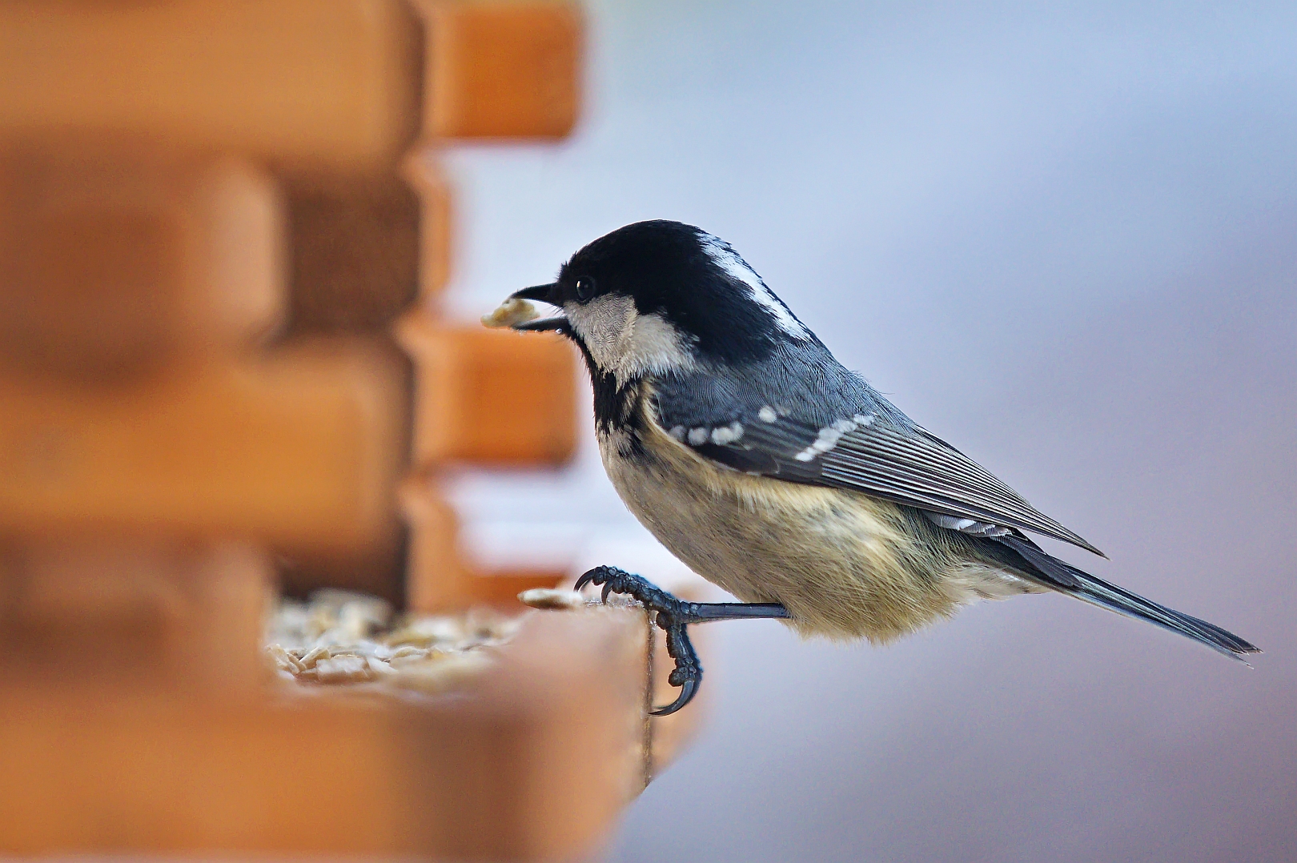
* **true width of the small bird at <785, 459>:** 5.2 centimeters
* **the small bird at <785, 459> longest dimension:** 10.5 centimeters
